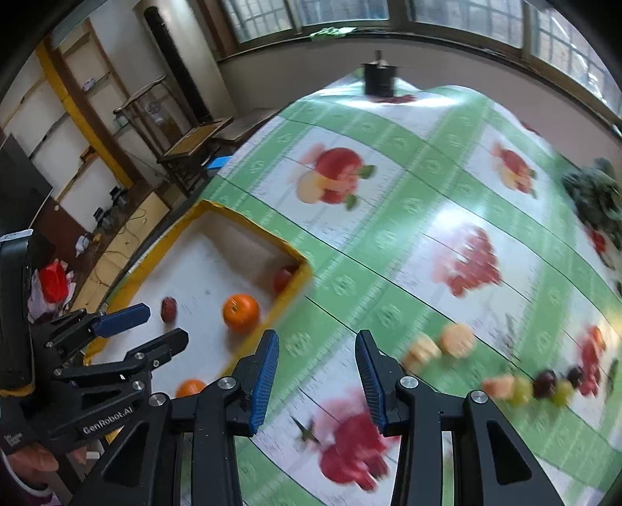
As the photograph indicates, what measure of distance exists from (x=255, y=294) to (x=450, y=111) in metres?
0.379

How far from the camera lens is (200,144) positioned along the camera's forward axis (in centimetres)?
107.9

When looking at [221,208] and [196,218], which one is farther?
[196,218]

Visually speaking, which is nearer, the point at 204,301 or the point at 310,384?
the point at 310,384

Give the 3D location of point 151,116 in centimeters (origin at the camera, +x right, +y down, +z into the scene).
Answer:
(-103.8, -102.4, 101.7)

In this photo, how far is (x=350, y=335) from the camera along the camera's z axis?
7.93 inches

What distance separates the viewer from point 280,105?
1306mm

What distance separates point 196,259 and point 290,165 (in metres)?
0.167

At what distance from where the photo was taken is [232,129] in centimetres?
109.8

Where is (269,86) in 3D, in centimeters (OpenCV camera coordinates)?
(-28.6, -125.4, 120.8)

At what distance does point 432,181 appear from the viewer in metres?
0.249

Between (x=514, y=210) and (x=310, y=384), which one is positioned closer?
(x=310, y=384)

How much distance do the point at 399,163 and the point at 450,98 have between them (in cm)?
20.1

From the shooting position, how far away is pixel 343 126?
0.909ft

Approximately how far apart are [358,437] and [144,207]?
1.730 meters

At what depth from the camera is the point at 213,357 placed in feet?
0.703

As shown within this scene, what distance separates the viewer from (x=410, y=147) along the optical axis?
10.10 inches
